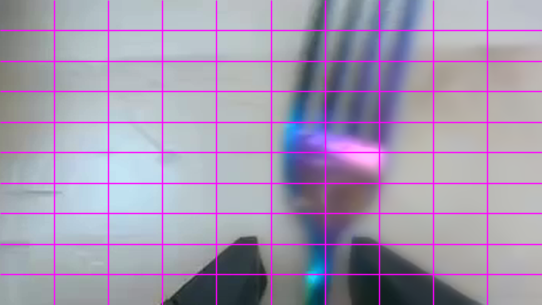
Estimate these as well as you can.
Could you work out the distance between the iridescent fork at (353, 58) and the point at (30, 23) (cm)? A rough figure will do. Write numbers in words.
eight centimetres
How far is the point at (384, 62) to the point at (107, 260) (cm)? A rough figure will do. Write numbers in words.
eight centimetres
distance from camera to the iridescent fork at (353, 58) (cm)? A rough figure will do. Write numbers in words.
twelve centimetres
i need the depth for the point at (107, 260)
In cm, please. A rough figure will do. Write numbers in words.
ten centimetres
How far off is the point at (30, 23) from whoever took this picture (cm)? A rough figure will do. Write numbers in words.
twelve centimetres
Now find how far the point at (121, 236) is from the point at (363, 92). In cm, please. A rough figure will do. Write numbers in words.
seven centimetres
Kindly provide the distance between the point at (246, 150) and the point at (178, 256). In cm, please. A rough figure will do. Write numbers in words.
three centimetres
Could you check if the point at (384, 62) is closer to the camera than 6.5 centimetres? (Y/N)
N
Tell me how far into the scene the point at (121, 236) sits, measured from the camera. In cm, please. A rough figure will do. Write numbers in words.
eleven centimetres
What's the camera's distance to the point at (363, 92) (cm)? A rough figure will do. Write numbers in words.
twelve centimetres
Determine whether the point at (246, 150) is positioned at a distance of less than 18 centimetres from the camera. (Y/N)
Y
